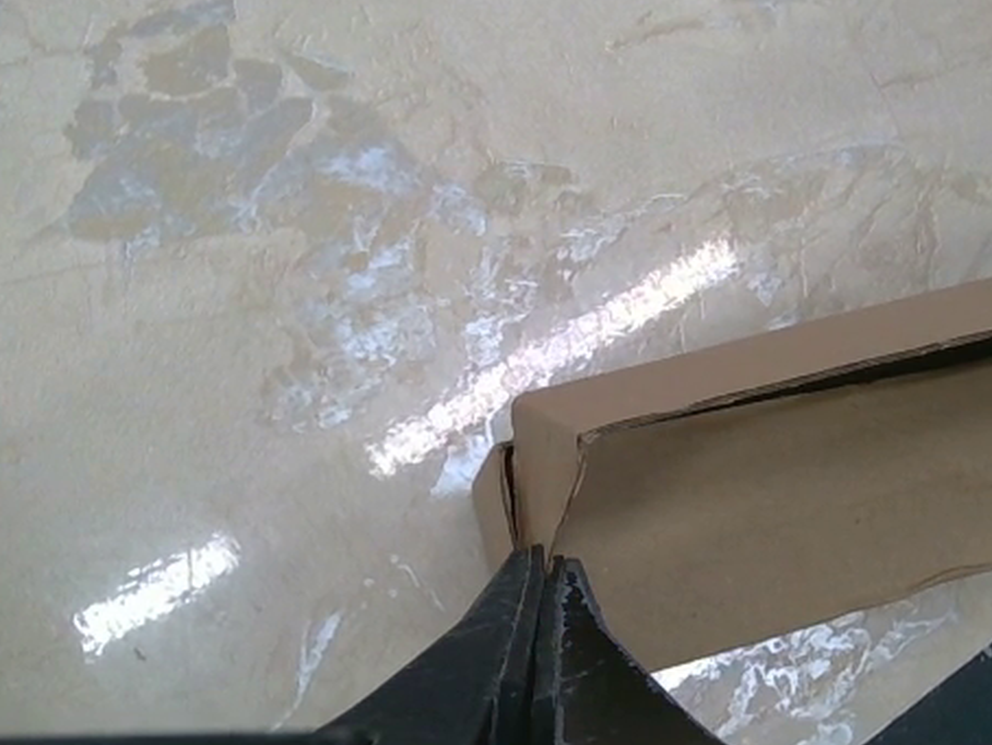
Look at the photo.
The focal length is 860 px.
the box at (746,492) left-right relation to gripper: Right.
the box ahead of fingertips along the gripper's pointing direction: 3.5 centimeters.
